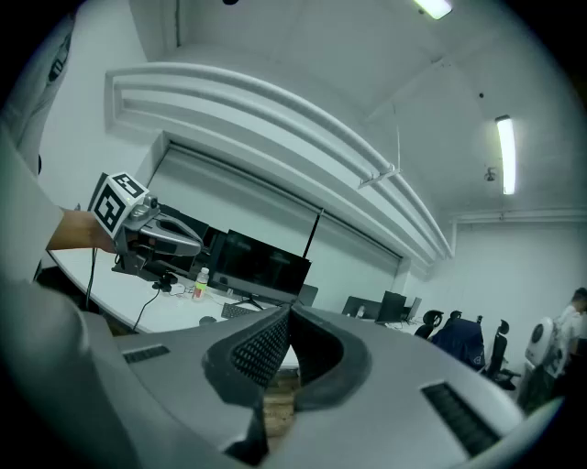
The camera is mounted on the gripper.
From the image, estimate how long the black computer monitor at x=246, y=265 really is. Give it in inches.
23.9 inches

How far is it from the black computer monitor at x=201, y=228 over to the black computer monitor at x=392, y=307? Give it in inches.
70.9 inches

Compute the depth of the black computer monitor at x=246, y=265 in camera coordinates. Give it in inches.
33.4 inches

